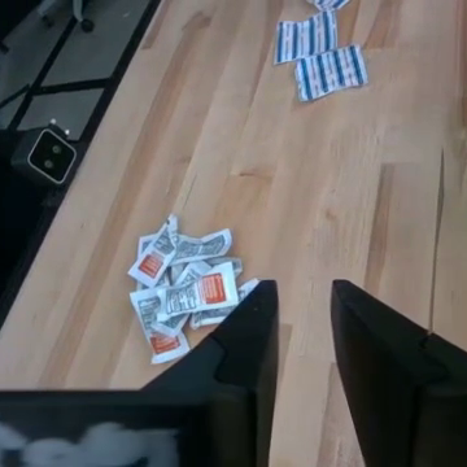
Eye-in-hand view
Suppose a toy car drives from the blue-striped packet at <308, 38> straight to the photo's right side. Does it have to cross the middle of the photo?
no
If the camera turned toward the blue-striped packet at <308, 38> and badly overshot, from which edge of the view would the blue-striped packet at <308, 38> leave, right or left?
left
